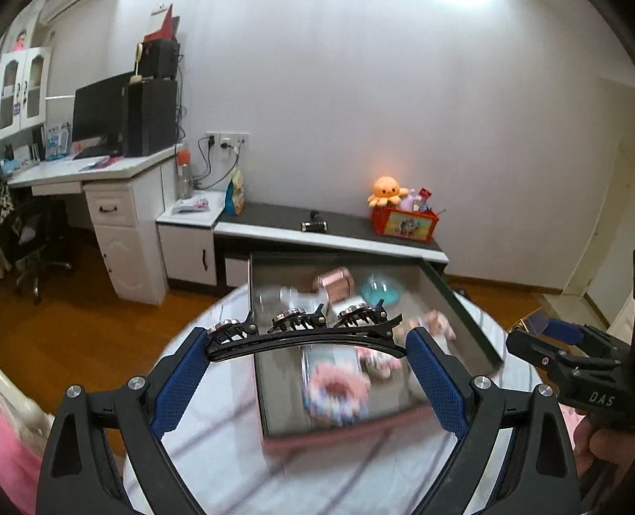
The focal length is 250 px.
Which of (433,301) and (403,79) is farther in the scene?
(403,79)

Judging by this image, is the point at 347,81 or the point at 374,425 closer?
the point at 374,425

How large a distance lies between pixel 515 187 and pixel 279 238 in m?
1.658

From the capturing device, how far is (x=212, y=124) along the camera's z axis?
114.1cm

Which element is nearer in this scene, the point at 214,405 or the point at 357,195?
the point at 214,405

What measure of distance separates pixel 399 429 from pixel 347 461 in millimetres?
67

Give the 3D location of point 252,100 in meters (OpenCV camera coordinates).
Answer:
(-0.323, -0.807, 1.090)

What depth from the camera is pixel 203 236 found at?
1076 millimetres

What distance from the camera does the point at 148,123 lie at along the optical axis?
83.2 centimetres

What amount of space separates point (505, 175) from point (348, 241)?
4.097 feet

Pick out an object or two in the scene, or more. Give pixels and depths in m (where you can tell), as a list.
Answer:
- long black hair clip (301, 336): 0.107 m
- monitor (99, 108)

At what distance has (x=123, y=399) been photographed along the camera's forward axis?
0.169 feet

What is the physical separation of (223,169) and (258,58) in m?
0.640

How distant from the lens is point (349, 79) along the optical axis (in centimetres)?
104.8

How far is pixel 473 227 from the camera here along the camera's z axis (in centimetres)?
152.8

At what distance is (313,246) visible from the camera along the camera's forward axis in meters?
1.130

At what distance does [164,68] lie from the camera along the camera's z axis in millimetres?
766

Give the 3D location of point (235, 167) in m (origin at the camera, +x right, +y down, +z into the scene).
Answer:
(-0.436, -0.486, 1.246)
